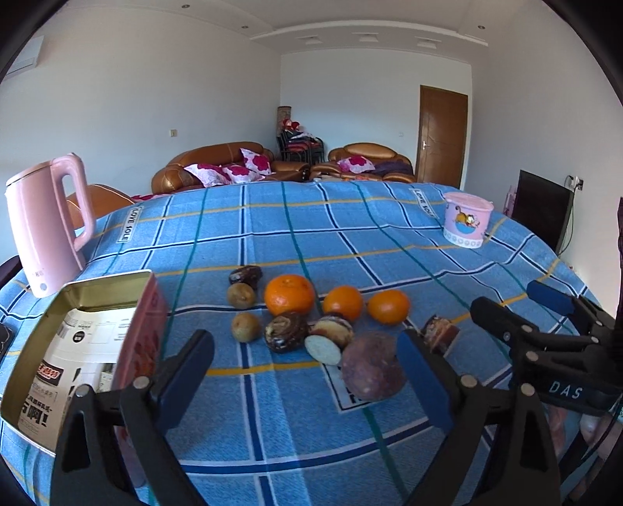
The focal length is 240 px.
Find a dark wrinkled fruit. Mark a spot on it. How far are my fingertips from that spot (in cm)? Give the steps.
Where the fingertips would meet: at (304, 328), depth: about 13.1 cm
Dark wrinkled fruit: at (286, 332), depth: about 17.8 cm
Ahead = object depth - fingertip depth = 17.8 - 13.1 = 4.7 cm
Right of the fingertips: about -1.3 cm
Down from the fingertips: about 1.7 cm
Total distance = sqrt(ahead^2 + right^2 + down^2) = sqrt(4.7^2 + (-1.3)^2 + 1.7^2) = 5.2 cm
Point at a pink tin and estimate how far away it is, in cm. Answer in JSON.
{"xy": [468, 213], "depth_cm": 33.3}
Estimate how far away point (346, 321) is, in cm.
18.0
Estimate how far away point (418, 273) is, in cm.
28.4
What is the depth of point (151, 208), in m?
0.40
